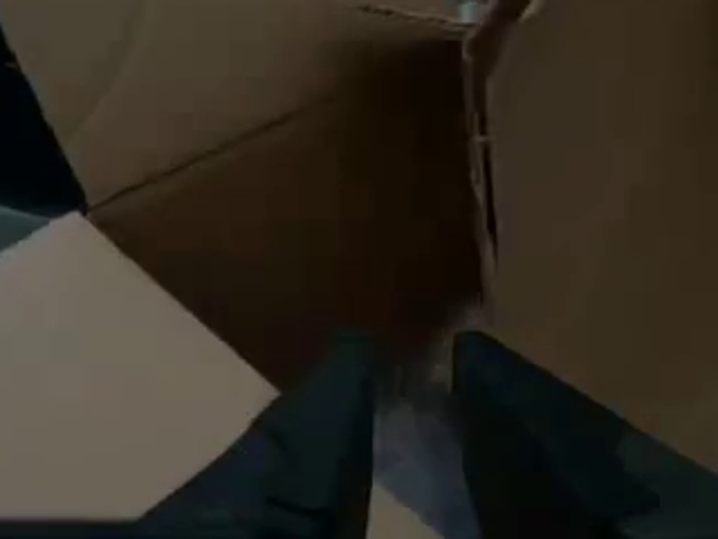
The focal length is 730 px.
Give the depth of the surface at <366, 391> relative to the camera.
Around 85mm

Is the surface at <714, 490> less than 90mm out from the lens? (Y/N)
Y

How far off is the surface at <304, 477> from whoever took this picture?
Around 63mm

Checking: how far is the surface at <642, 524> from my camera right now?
Around 57mm

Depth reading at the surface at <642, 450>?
Around 70mm

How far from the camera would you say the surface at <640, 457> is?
Around 69mm

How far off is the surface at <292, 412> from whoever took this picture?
Around 77mm

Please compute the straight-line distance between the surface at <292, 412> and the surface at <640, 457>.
Around 34mm

